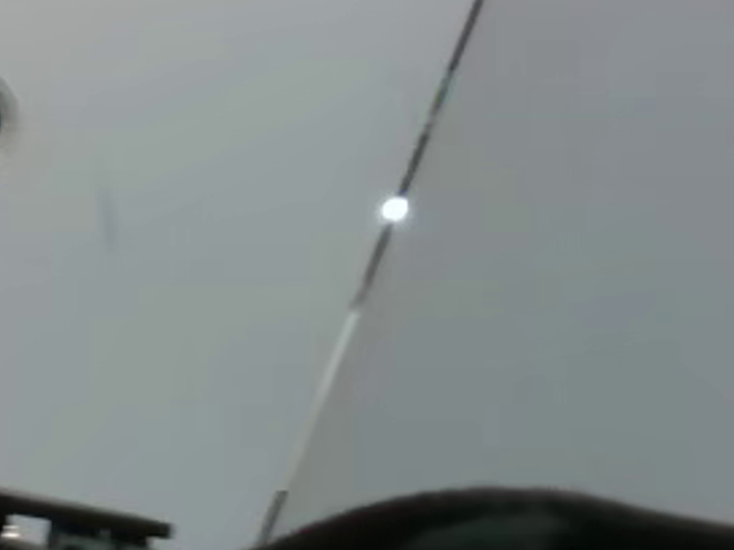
What is the Euclidean distance between the surface at (338, 117) and the surface at (589, 462)? Reply in plain English. Straight line: 25.5cm.
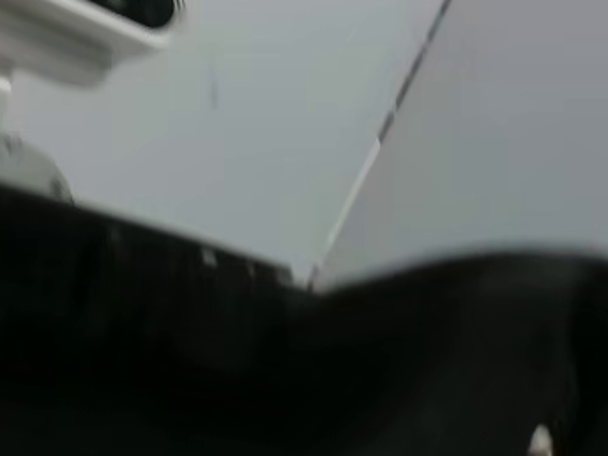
What is the Euclidean distance between the surface at (172, 9) and the surface at (235, 191)? Reply in plain English. Straight line: 50.0cm.
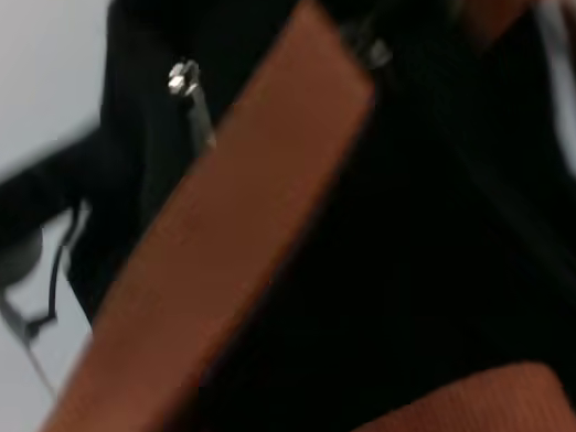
What is the Euclidean distance between the surface at (6, 150) and the surface at (57, 73)? Reply in plain English. Straight line: 10.2cm.
